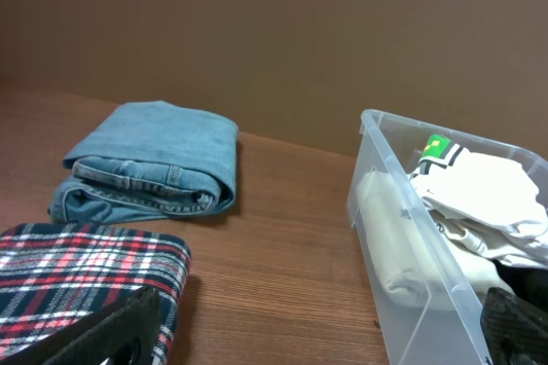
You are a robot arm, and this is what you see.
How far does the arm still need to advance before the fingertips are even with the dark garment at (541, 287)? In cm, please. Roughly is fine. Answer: Approximately 16 cm.
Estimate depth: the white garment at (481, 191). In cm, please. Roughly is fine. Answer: Approximately 35 cm.
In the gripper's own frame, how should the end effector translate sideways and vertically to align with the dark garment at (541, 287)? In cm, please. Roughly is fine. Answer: Right: 20 cm; down: 15 cm.
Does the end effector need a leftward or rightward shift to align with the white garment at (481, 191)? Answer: Right.
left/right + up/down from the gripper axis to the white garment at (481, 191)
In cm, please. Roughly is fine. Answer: Right: 17 cm; down: 9 cm.
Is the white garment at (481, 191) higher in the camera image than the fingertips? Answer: Yes.
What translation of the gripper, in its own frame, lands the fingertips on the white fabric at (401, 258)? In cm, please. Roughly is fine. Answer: Right: 7 cm; down: 12 cm; forward: 17 cm.
